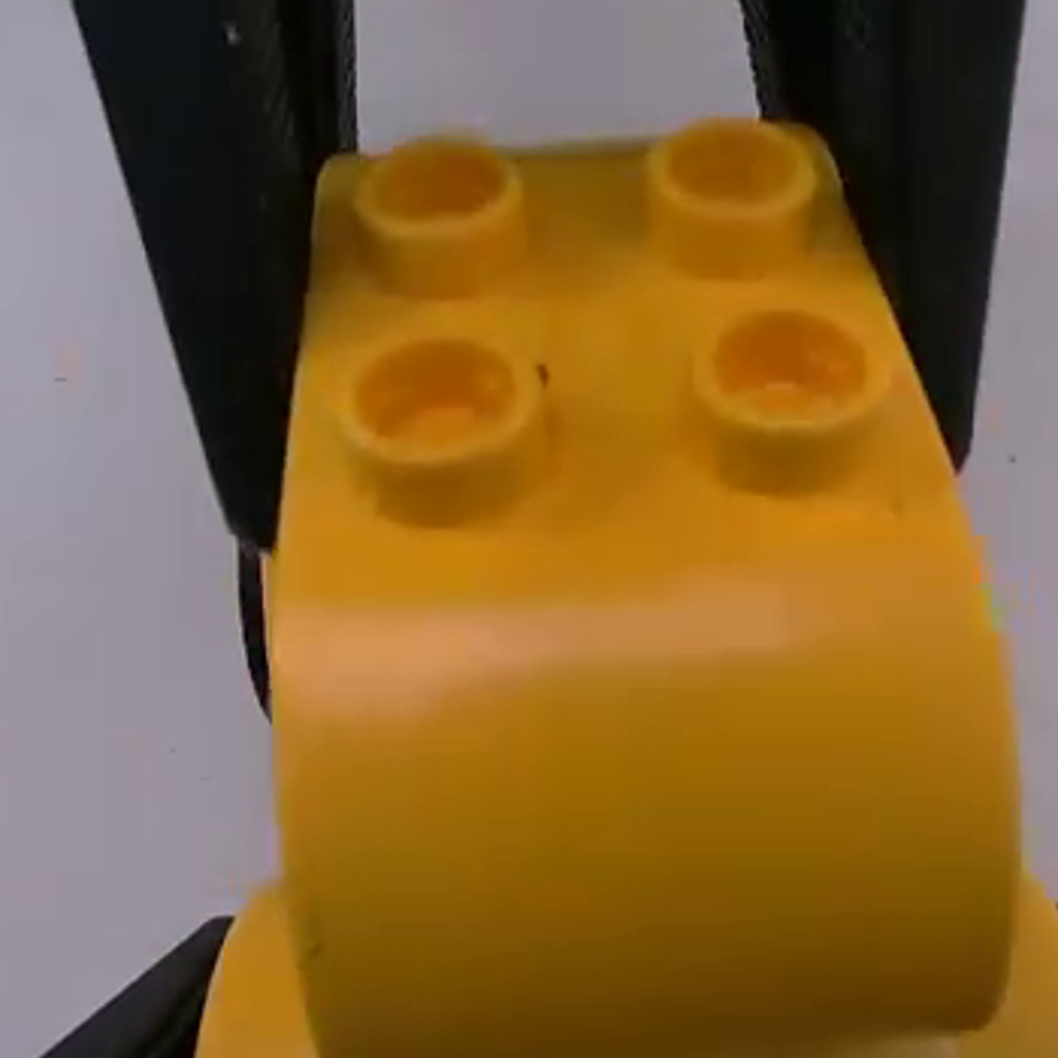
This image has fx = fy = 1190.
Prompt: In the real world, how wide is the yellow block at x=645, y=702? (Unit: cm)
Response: About 3.4 cm.

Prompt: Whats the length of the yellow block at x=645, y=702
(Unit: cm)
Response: 5.2 cm, roughly.

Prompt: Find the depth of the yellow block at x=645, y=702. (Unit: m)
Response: 0.054 m from the camera.

